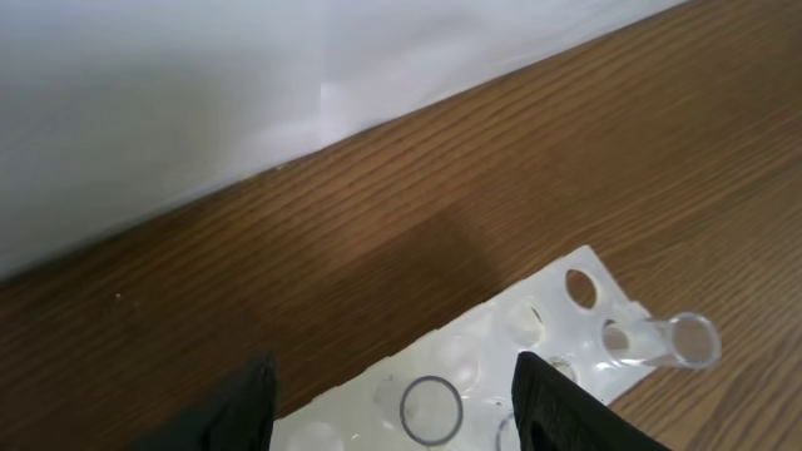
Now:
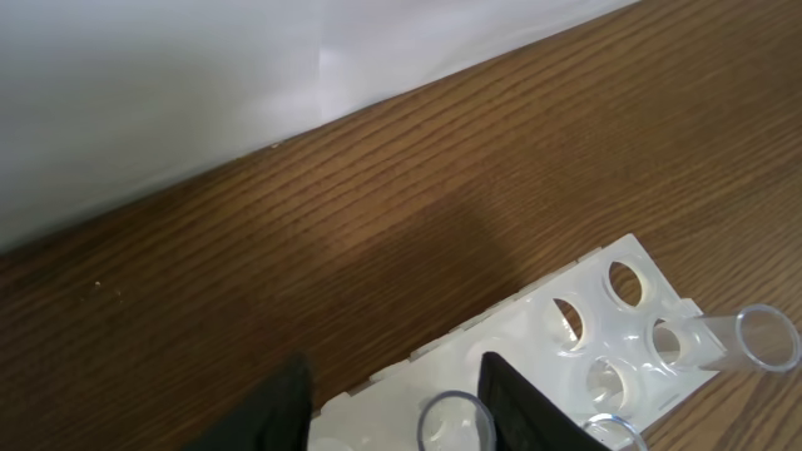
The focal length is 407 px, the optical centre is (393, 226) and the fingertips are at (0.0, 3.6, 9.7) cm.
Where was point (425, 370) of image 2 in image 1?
[402, 364]
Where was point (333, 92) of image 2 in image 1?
[333, 119]
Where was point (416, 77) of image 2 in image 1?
[408, 103]
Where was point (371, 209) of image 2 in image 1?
[368, 226]
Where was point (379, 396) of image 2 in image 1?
[363, 386]
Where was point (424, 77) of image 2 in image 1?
[416, 103]
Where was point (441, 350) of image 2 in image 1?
[415, 346]
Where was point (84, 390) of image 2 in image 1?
[107, 391]
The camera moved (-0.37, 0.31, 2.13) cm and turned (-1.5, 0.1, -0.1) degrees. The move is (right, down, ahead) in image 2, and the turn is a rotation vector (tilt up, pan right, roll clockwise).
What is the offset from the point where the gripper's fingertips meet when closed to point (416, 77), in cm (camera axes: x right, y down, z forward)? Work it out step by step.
Same point in image 1: (408, 103)
Lens distortion: small, but there's too little parallax to triangulate reliably
Depth ≈ 27.3 cm
Right of the camera = (x − centre x) × depth ÷ focal length = (416 − 393) × 27.3 ÷ 407 = 1.5 cm
Down from the camera = (y − centre y) × depth ÷ focal length = (77 − 226) × 27.3 ÷ 407 = -10.0 cm
From the fingertips = (right, down, depth) − fingertips = (1.5, -10.0, 27.3) − (0.0, 3.6, 9.7) = (1.5, -13.6, 17.6) cm
Would closing now pinch that exact spot? no
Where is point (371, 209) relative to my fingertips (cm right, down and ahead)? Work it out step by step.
Same point in image 1: (368, 226)
Lens distortion: small
Corrected for the turn = (368, 226) rotated by (1.5, -0.1, 0.1) degrees = (367, 215)
Shift in y = 215 − 209 = 6 px, too small to triangulate
Depth ≈ 24.2 cm
Right of the camera = (x − centre x) × depth ÷ focal length = (371 − 393) × 24.2 ÷ 407 = -1.3 cm
Down from the camera = (y − centre y) × depth ÷ focal length = (209 − 226) × 24.2 ÷ 407 = -1.0 cm
From the fingertips = (right, down, depth) − fingertips = (-1.3, -1.0, 24.2) − (0.0, 3.6, 9.7) = (-1.3, -4.6, 14.5) cm
Would closing now pinch that exact spot? no
